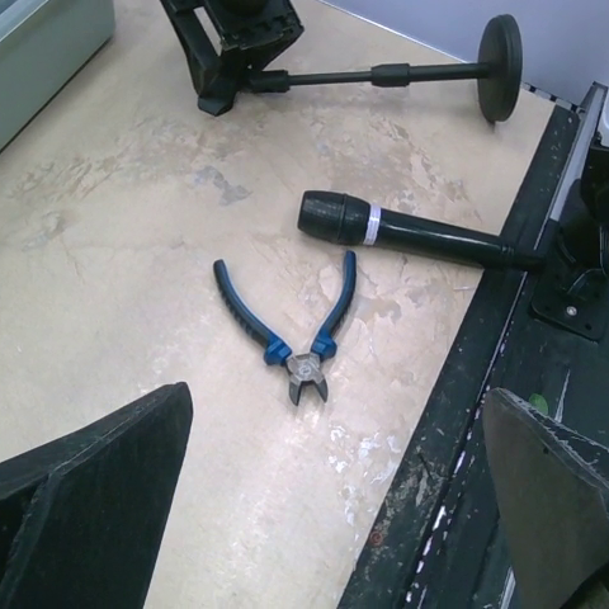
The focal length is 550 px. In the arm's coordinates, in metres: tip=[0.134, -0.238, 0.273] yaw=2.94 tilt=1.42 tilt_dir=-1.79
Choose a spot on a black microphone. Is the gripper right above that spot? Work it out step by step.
Black microphone: pixel (343, 221)
Spot straight below the gripper: (297, 558)
Gap right in the image ≈ 0.019 m
Gap up in the image ≈ 0.266 m
Image right, in the arm's axes = (cos(yaw), sin(yaw)) = (cos(2.94), sin(2.94)) = (-0.980, 0.200)
Image up, in the arm's axes = (-sin(yaw), cos(yaw)) = (-0.200, -0.980)
Move = gap right * image right + gap up * image up = 0.019 * (-0.980, 0.200) + 0.266 * (-0.200, -0.980) = (-0.072, -0.257) m
Target = tip + move = (0.134, -0.238) + (-0.072, -0.257) = (0.062, -0.495) m
Distance to move = sqrt((-0.072)^2 + (-0.257)^2) = 0.267 m
Lined up (within 0.02 m)? 0.267 >= 0.02, so no
